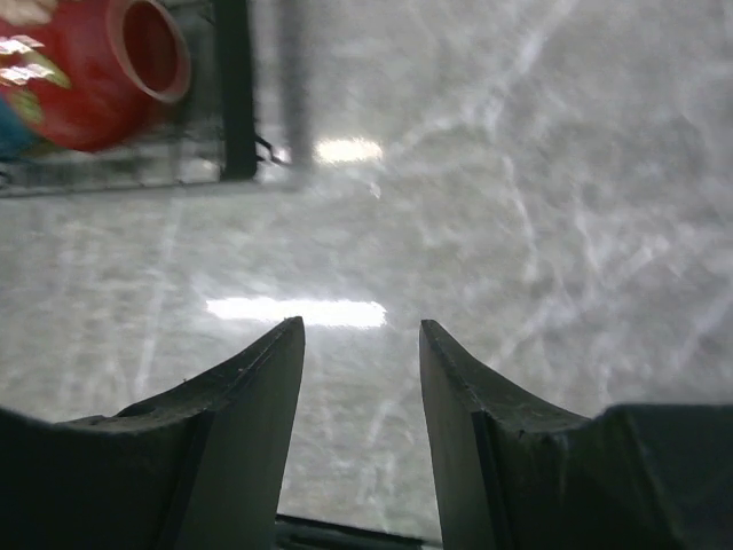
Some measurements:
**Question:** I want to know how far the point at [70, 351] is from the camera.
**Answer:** 43.3cm

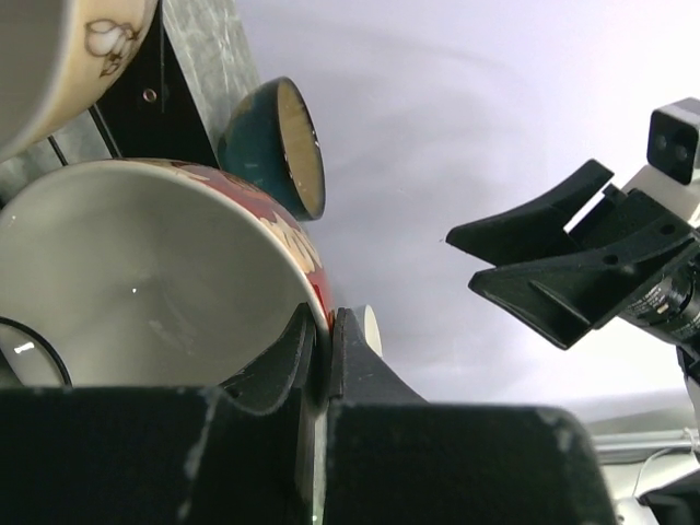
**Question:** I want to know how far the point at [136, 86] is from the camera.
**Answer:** 18.2cm

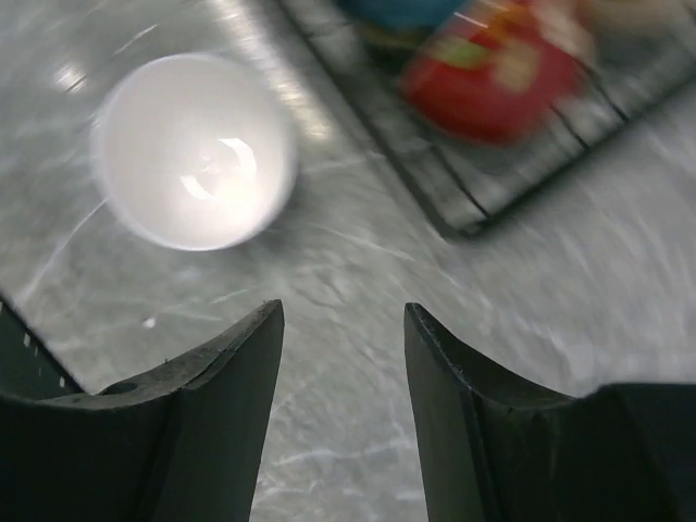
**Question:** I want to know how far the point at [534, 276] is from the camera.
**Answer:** 34.5cm

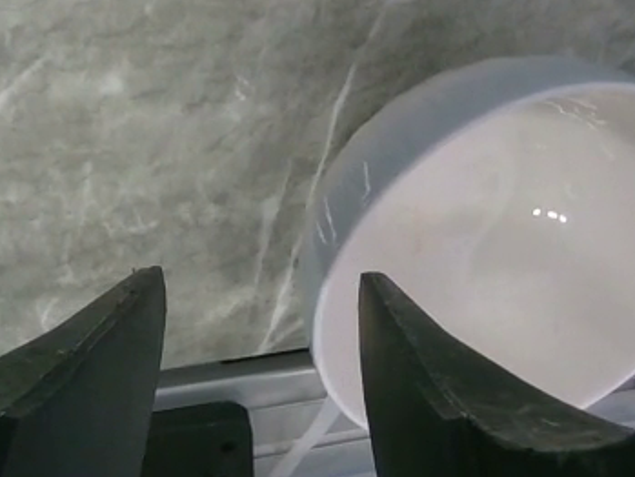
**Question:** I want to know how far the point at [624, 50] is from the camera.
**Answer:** 23.6cm

